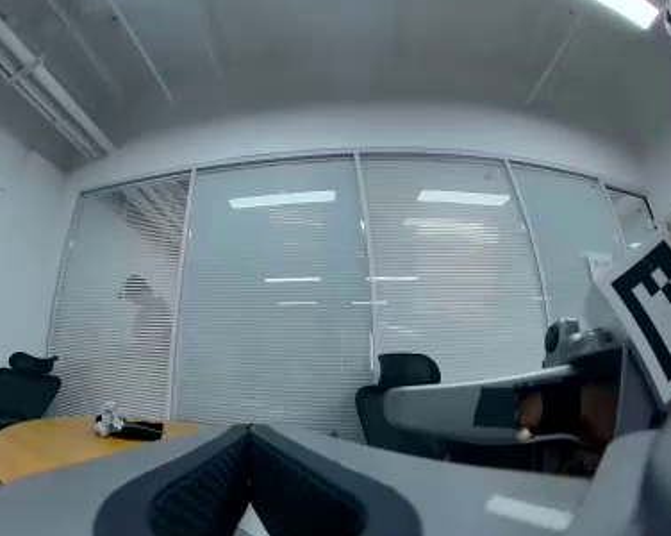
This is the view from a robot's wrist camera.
The range from the camera to the spot at (65,125) is 1.26 m.
The nearer to the camera, of the spot at (70,404) and the spot at (209,131), is the spot at (70,404).
Depth comparison of the spot at (448,156) and the spot at (138,288): the farther is the spot at (448,156).
The spot at (386,84) has a depth from the camera of 2.16 m.
The distance from the camera to the spot at (413,149) is 1.88 m.
